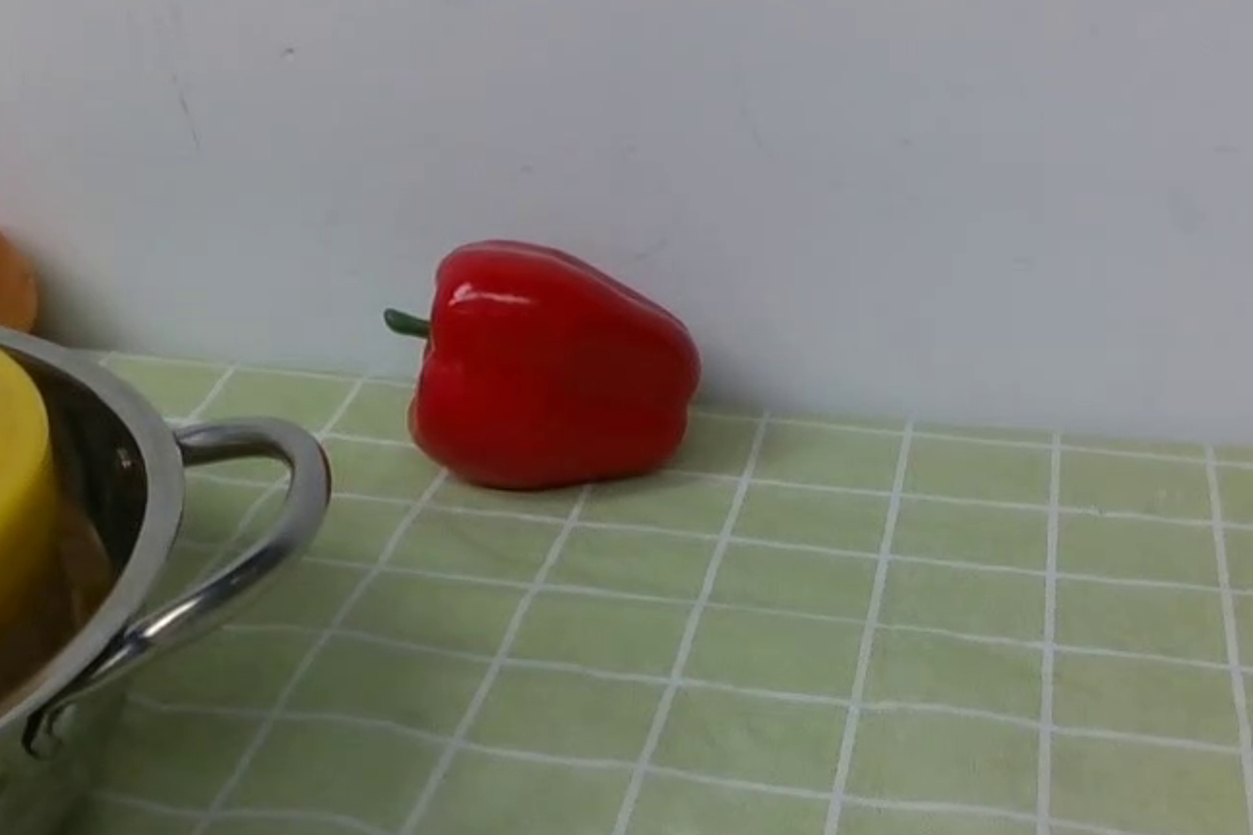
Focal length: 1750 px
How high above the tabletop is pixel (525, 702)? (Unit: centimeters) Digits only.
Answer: 0.0
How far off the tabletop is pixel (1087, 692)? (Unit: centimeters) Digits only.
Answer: 0.0
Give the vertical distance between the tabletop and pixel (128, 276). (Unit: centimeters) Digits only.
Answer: 3.0
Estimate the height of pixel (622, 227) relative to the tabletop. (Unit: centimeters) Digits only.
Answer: 6.1
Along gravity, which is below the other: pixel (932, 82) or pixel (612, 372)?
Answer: pixel (612, 372)
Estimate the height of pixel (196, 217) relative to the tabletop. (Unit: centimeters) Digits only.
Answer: 5.4
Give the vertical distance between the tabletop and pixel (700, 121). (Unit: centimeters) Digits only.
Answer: 9.9
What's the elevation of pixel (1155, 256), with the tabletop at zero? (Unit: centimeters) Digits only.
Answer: 6.3
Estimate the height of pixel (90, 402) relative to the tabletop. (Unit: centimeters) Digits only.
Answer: 7.2
